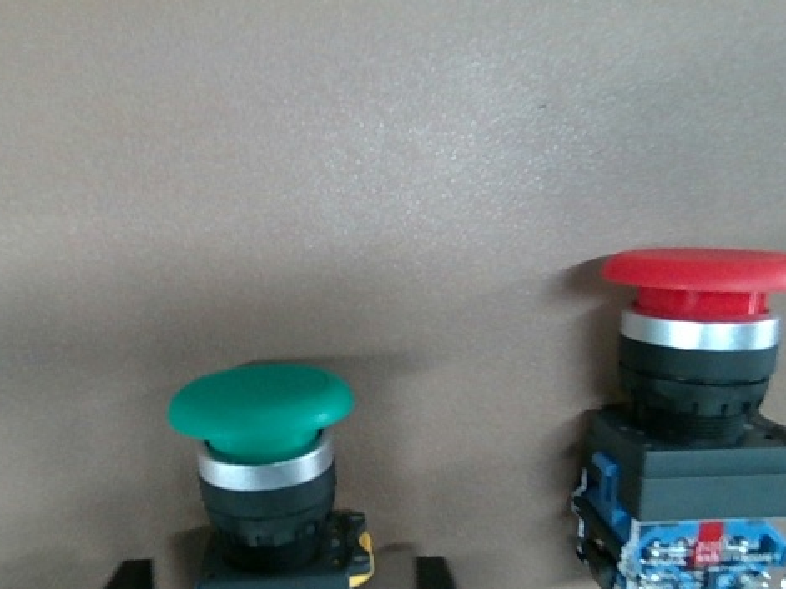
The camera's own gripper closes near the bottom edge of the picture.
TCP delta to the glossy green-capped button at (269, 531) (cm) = left: 0.1, up: 2.6 and back: 2.8
